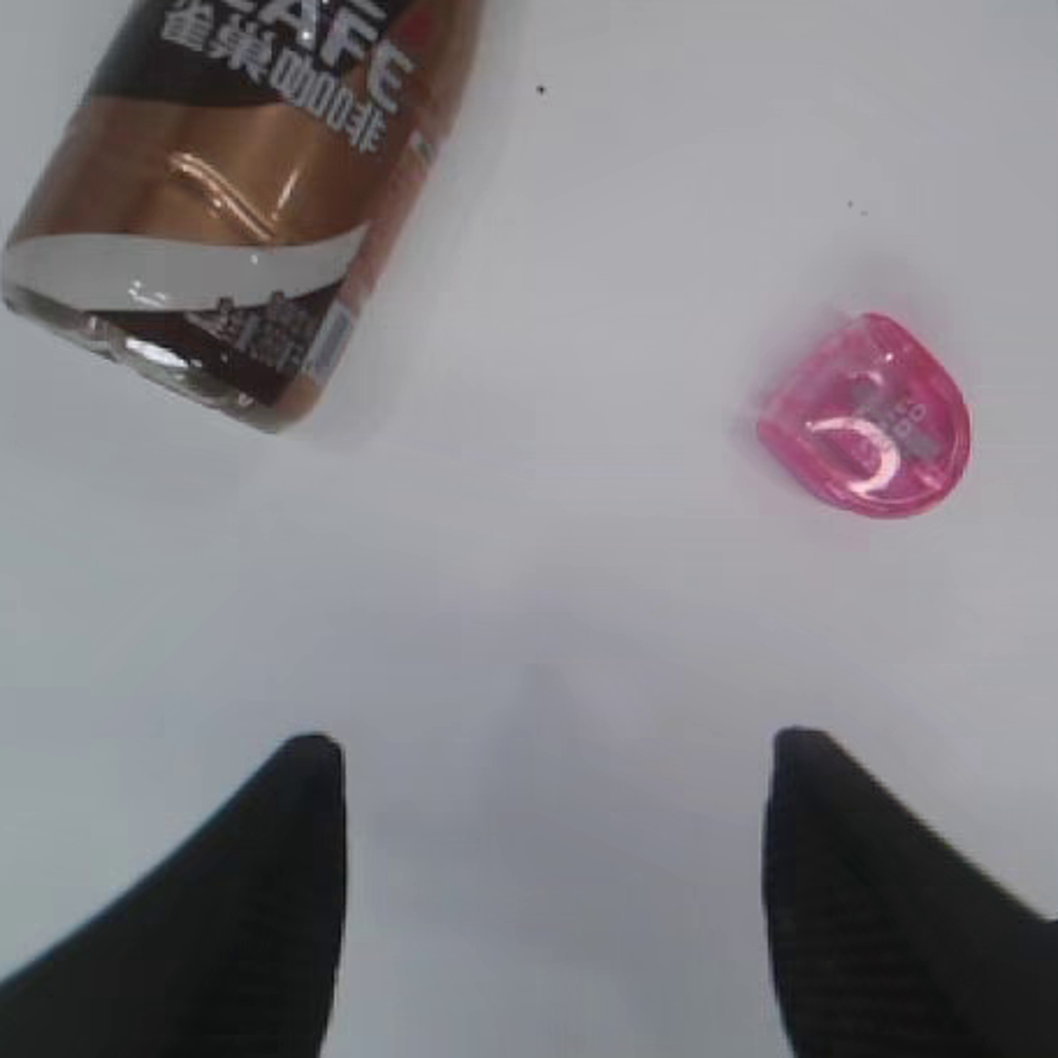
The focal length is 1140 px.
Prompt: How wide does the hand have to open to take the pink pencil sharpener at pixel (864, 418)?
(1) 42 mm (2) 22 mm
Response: (1) 42 mm

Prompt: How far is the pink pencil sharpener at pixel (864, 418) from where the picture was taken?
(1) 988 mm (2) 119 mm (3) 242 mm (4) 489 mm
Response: (3) 242 mm

